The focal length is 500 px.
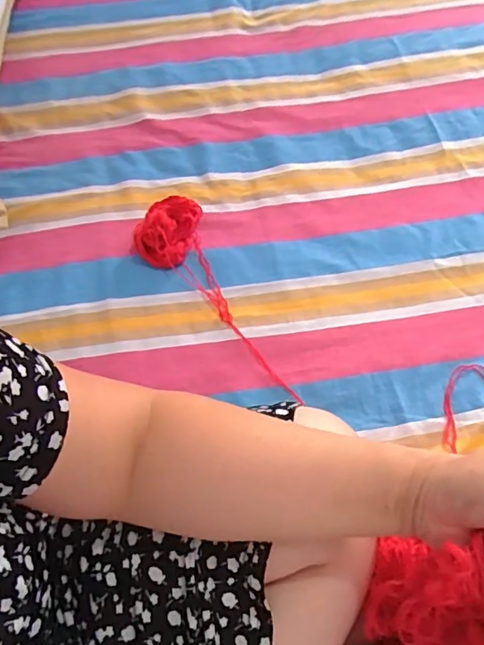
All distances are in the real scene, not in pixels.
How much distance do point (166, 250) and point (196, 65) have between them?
42.8cm

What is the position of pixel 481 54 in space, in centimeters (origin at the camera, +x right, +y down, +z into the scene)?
(39.9, -44.7, 84.4)

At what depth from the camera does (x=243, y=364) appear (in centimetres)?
59.3

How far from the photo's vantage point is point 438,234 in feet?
2.199

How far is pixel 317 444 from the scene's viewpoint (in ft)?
1.100

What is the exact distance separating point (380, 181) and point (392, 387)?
32.5cm

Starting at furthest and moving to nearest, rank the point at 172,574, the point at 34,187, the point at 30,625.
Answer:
the point at 34,187 > the point at 172,574 > the point at 30,625

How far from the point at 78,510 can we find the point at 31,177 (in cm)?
58.3

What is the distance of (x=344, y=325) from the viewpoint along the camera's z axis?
62.0cm

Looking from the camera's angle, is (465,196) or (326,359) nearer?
(326,359)

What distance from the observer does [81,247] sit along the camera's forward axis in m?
0.688

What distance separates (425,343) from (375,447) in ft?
1.008

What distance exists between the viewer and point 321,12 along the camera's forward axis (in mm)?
912

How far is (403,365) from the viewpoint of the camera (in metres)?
0.593

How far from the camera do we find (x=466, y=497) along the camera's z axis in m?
0.286

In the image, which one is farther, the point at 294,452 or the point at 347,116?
the point at 347,116

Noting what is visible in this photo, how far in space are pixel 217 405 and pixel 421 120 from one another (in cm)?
63.8

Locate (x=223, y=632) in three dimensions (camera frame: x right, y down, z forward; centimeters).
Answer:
(-1.3, 22.1, 35.2)

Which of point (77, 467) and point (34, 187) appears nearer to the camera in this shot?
point (77, 467)

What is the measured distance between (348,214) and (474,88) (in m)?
0.335

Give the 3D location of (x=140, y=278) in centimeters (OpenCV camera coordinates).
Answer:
(-13.3, -5.7, 64.9)

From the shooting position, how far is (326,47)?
875mm

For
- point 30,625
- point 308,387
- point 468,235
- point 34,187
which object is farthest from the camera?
point 34,187
